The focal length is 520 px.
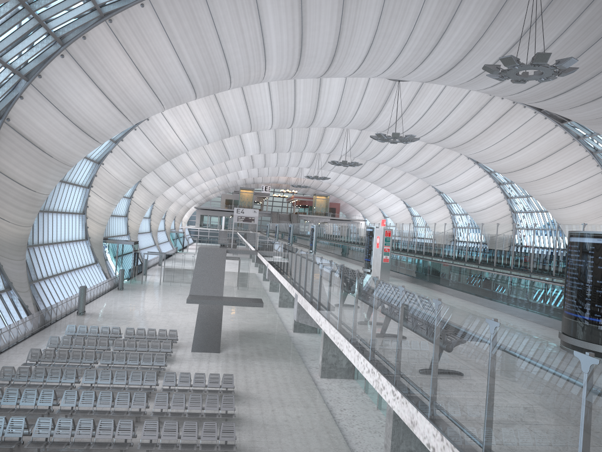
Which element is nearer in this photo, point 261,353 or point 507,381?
point 507,381

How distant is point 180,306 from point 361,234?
52.4 ft

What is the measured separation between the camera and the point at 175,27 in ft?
80.6

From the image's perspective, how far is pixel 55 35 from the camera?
72.6 feet

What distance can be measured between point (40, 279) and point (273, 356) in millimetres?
16354

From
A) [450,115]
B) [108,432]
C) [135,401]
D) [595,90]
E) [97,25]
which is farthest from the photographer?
[450,115]

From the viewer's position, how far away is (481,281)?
13.5m

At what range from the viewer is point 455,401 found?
4.11m

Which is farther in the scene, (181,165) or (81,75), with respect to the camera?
(181,165)

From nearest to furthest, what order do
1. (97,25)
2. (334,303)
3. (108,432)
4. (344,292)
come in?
(344,292), (334,303), (108,432), (97,25)

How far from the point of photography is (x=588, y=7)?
26.1 meters

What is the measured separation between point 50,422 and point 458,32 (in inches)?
1015

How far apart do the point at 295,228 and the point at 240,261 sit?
12.9 meters

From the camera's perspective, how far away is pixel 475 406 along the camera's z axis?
3.79m

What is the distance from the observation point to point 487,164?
2137 inches

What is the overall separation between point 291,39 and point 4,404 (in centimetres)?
2086

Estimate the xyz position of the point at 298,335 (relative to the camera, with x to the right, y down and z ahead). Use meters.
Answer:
(-0.13, 6.84, 32.54)

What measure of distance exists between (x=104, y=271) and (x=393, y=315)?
45681 mm

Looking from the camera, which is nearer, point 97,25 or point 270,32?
point 97,25

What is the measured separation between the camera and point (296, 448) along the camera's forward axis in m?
15.6

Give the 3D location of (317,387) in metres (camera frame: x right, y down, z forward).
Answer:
(0.71, 6.85, 22.14)

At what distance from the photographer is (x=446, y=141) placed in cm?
5136

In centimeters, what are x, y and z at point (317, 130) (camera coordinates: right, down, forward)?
(194, -1146, 6255)
